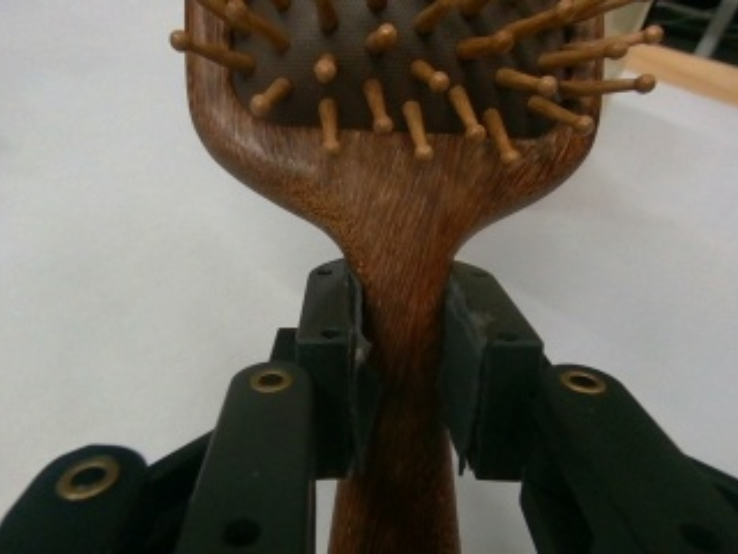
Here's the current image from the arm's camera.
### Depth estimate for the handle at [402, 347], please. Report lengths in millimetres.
89

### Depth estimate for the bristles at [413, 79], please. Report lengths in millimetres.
85

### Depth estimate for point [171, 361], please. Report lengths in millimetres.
196

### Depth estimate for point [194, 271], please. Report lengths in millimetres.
226

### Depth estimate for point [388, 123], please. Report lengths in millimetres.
82

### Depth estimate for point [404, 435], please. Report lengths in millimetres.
84

